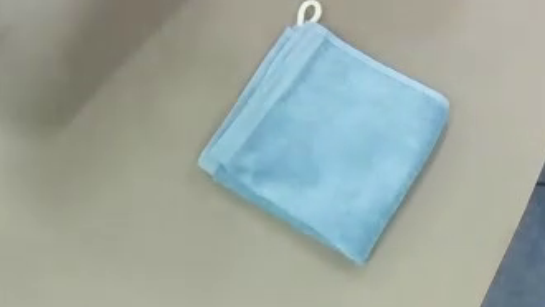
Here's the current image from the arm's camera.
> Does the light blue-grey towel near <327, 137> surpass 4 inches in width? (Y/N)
Y.
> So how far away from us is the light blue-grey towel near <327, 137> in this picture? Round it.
21 inches.
